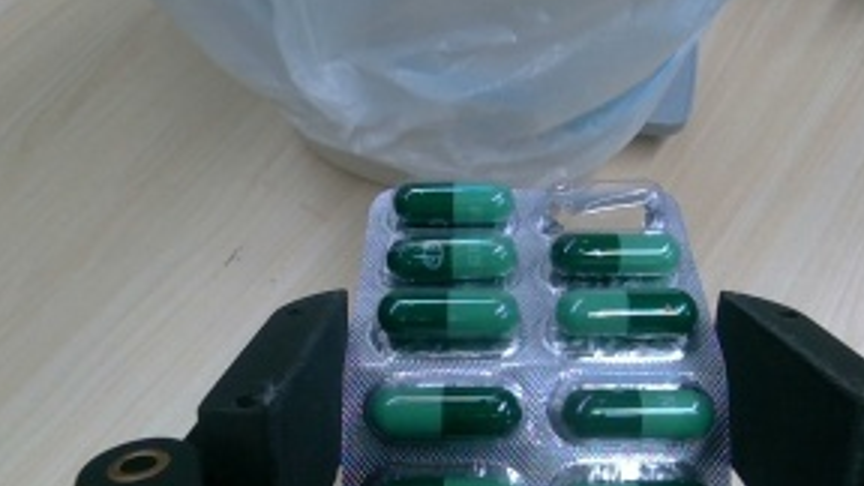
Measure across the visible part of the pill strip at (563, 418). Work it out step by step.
Real size ≈ 5.1 cm
Opposite edges: (343, 418), (730, 418)
Size in the image = 730 - 343 = 387 px
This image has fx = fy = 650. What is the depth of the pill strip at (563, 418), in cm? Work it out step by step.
Depth = focal length * real size / size in the image = 650 * 5.1 / 387 = 8.6 cm
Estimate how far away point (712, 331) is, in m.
0.092
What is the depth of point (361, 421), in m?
0.086
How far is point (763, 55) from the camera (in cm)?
37.8
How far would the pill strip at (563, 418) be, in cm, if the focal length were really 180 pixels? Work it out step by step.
Depth = focal length * real size / size in the image = 180 * 5.1 / 387 = 2.4 cm
